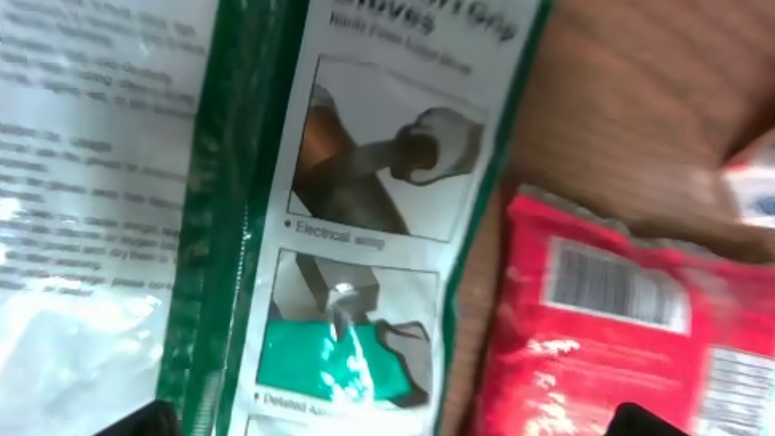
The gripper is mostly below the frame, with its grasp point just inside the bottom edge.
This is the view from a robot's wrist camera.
> Euclidean distance, fingertips → the red snack bag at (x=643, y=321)? Give it in cm.
about 9.0 centimetres
